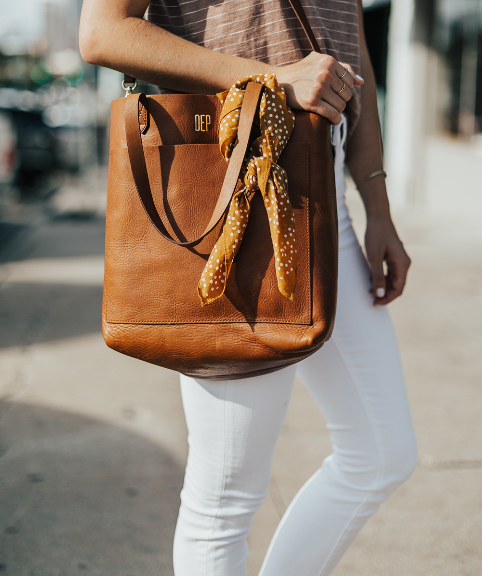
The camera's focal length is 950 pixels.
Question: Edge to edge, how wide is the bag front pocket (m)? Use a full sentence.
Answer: The bag front pocket measures 0.26 m across.

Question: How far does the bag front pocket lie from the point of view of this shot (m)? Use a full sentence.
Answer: The bag front pocket is at a depth of 1.22 m.

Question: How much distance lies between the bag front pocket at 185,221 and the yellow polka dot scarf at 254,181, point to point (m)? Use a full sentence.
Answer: The distance of the bag front pocket at 185,221 from the yellow polka dot scarf at 254,181 is about 0.10 m.

